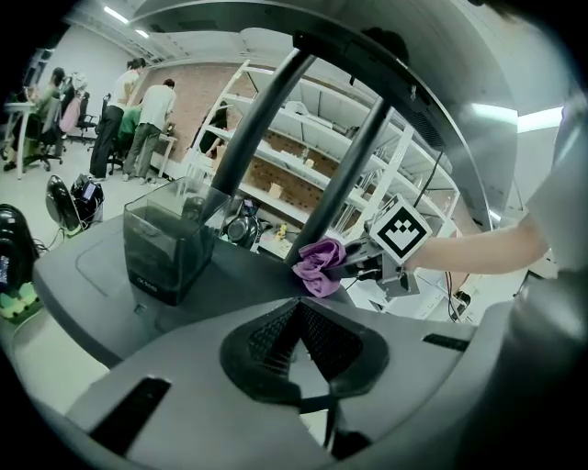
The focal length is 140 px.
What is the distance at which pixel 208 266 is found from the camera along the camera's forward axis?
0.178m

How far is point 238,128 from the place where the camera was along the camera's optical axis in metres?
0.206

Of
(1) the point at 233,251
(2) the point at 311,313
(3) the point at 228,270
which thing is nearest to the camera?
(2) the point at 311,313

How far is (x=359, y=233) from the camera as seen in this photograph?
1290 mm

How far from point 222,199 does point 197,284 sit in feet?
0.355

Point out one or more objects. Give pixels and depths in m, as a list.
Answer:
- pole (338, 184): 0.264 m

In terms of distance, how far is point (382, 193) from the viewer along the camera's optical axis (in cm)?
117.8

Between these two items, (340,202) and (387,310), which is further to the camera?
(387,310)

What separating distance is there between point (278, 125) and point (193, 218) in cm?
190.9

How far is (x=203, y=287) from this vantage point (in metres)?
0.145

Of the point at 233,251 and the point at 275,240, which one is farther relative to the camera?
the point at 275,240

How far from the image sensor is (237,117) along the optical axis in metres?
1.698

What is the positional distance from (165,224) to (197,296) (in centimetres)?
9.1

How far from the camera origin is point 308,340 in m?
0.089

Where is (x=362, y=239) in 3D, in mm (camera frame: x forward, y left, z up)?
(255, -131, -16)

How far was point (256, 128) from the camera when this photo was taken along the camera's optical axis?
21.0 cm

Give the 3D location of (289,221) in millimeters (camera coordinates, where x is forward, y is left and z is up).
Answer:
(1975, 77, 131)

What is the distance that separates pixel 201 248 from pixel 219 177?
0.154 m
